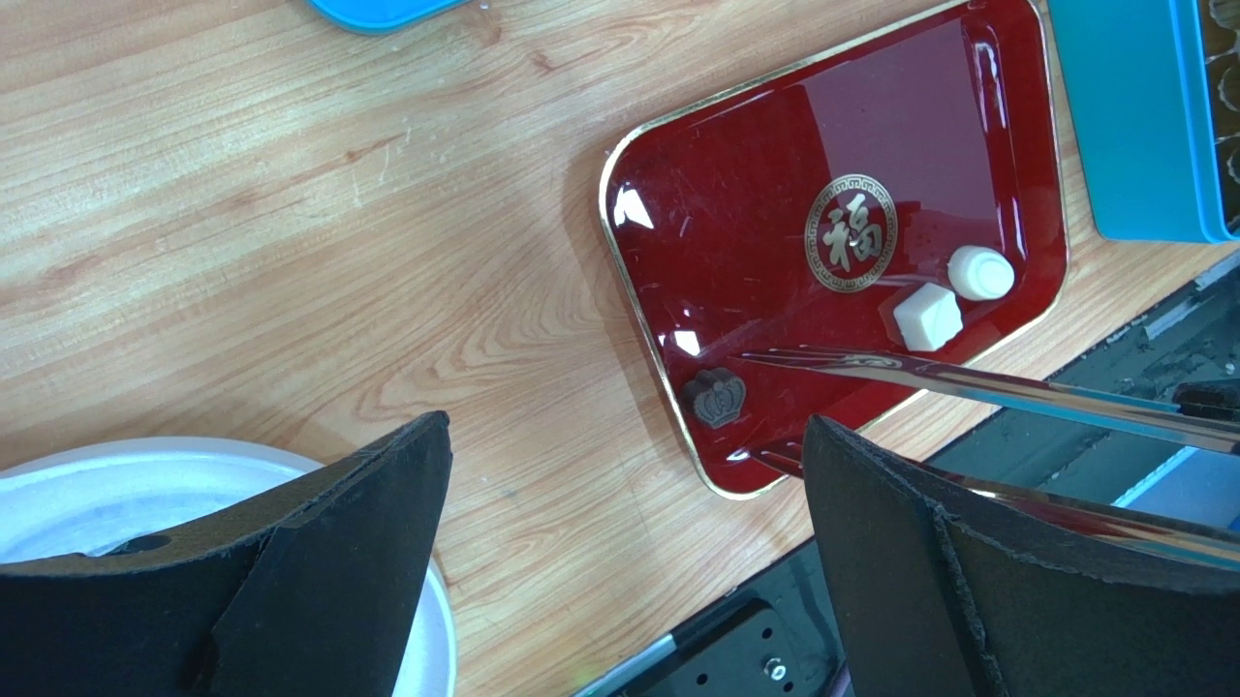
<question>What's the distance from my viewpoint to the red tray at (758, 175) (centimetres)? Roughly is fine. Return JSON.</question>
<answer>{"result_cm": 27}</answer>
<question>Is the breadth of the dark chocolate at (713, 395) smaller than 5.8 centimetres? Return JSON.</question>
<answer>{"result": true}</answer>
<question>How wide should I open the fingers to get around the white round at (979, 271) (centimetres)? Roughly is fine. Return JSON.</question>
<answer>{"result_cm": 3}</answer>
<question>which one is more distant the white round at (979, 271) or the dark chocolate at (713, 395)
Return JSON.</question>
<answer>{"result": "white round"}</answer>
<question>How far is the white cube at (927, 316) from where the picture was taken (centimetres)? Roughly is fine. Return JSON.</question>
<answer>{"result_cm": 30}</answer>
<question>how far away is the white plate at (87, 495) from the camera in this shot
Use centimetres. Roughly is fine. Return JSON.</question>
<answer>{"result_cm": 19}</answer>
